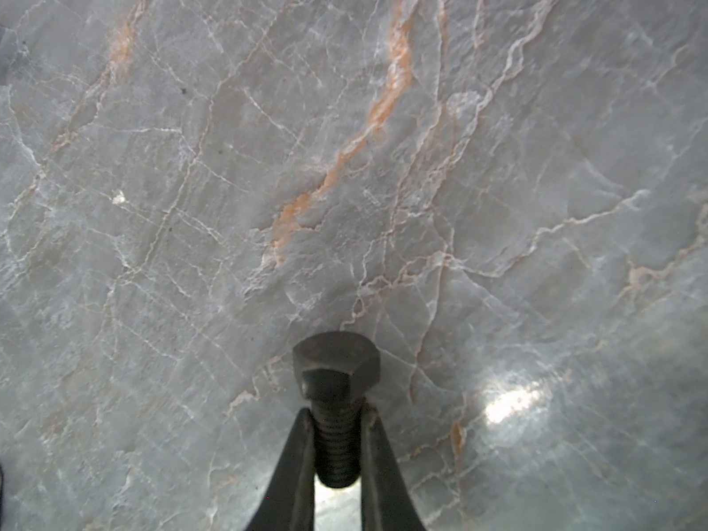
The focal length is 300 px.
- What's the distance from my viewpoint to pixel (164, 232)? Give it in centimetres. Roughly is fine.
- 11 centimetres.
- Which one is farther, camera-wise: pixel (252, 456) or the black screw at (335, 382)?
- Pixel (252, 456).
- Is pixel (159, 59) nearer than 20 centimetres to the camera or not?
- Yes.
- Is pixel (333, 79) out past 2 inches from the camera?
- Yes.
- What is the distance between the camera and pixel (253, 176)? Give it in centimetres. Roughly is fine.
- 11 centimetres.
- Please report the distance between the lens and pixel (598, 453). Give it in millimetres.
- 94 millimetres.
